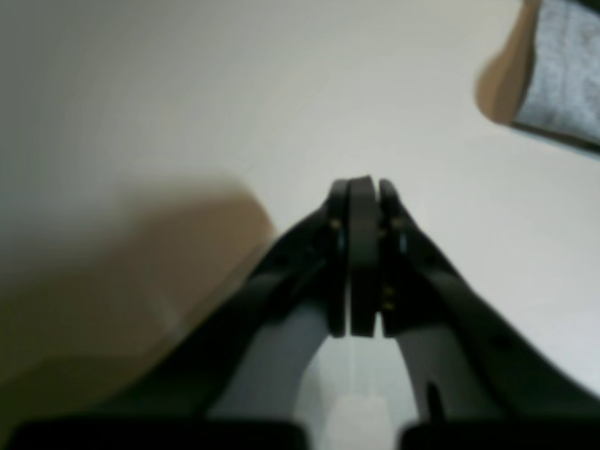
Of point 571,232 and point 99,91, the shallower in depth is point 571,232.
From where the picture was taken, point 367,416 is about 142 mm away.
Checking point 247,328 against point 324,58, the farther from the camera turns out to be point 324,58.
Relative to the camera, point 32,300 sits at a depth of 183 mm.
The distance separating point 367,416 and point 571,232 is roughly 117 mm.
